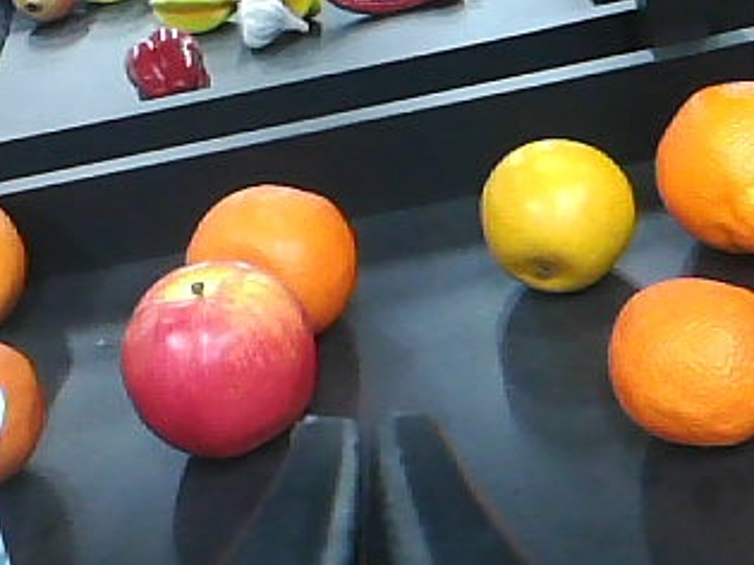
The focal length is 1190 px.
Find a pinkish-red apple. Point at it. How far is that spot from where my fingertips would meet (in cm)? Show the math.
Where the fingertips would meet: pixel (358, 513), depth ≈ 12.0 cm
Pinkish-red apple: pixel (221, 353), depth ≈ 56.4 cm
Ahead = object depth - fingertip depth = 56.4 - 12.0 = 44.4 cm
Right of the fingertips ≈ -6.4 cm
Down from the fingertips ≈ 3.5 cm
Straight-line distance = √(ahead² + right² + down²) = √(44.4² + (-6.4)² + 3.5²) = 45.0 cm
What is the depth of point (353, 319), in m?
0.700
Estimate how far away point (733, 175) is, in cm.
62.1
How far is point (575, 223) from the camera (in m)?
0.631
